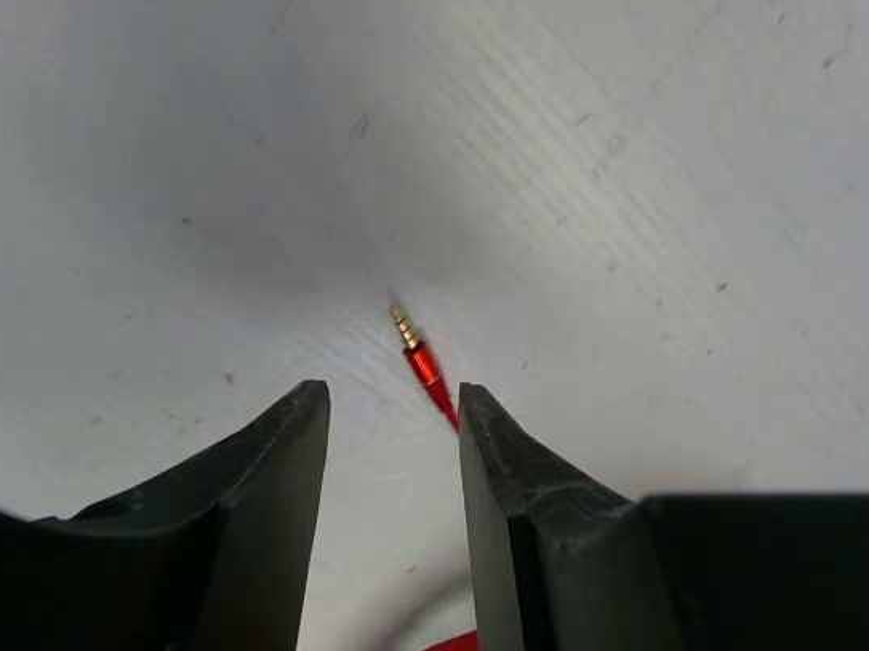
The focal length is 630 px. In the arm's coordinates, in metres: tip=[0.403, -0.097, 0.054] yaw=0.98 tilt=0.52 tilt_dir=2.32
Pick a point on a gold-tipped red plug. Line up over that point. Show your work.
Gold-tipped red plug: at (420, 357)
Going straight down, the gripper lands at: (380, 336)
Gap right in the image: about 0.012 m
Gap up in the image: about -0.007 m
Image right, in the arm's axes = (cos(yaw), sin(yaw)) = (cos(0.98), sin(0.98)) = (0.557, 0.830)
Image up, in the arm's axes = (-sin(yaw), cos(yaw)) = (-0.830, 0.557)
Move = gap right * image right + gap up * image up = 0.012 * (0.557, 0.830) + (-0.007) * (-0.830, 0.557) = (0.012, 0.006) m
Goal = tip + move = (0.403, -0.097) + (0.012, 0.006) = (0.415, -0.091) m
Length of the move = sqrt(0.012^2 + 0.006^2) = 0.013 m
Already lined up (within 0.02 m)? 0.013 < 0.02, so yes
